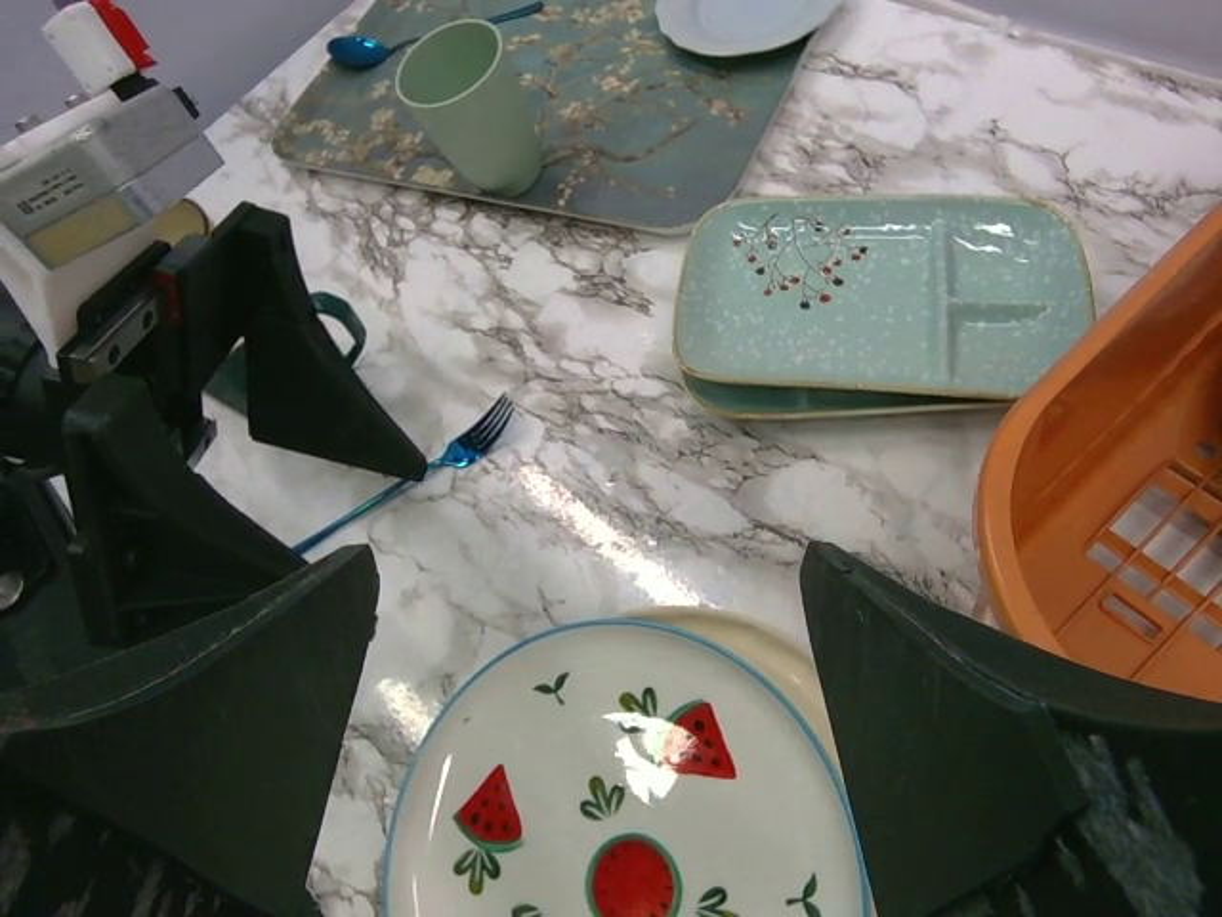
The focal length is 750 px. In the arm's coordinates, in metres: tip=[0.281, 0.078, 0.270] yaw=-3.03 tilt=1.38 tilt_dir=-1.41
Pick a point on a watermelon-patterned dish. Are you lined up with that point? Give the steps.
Watermelon-patterned dish: pixel (617, 772)
Going straight down, the gripper lands at: (712, 725)
Gap right in the image ≈ -0.043 m
Gap up in the image ≈ -0.017 m
Image right, in the arm's axes = (cos(yaw), sin(yaw)) = (cos(-3.03), sin(-3.03)) = (-0.994, -0.111)
Image up, in the arm's axes = (-sin(yaw), cos(yaw)) = (0.111, -0.994)
Move = gap right * image right + gap up * image up = -0.043 * (-0.994, -0.111) + (-0.017) * (0.111, -0.994) = (0.041, 0.022) m
Target = tip + move = (0.281, 0.078) + (0.041, 0.022) = (0.322, 0.100) m
Length of the move = sqrt(0.041^2 + 0.022^2) = 0.047 m
Lined up (within 0.02 m)? 0.047 >= 0.02, so no
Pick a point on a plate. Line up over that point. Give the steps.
Plate: pixel (951, 297)
Going straight down, the gripper lands at: (712, 725)
Gap right in the image ≈ 0.146 m
Gap up in the image ≈ 0.226 m
Image right, in the arm's axes = (cos(yaw), sin(yaw)) = (cos(-3.03), sin(-3.03)) = (-0.994, -0.111)
Image up, in the arm's axes = (-sin(yaw), cos(yaw)) = (0.111, -0.994)
Move = gap right * image right + gap up * image up = 0.146 * (-0.994, -0.111) + 0.226 * (0.111, -0.994) = (-0.120, -0.241) m
Target = tip + move = (0.281, 0.078) + (-0.120, -0.241) = (0.161, -0.163) m
Length of the move = sqrt((-0.120)^2 + (-0.241)^2) = 0.269 m
Lined up to begin with (within 0.02 m)? 0.269 >= 0.02, so no
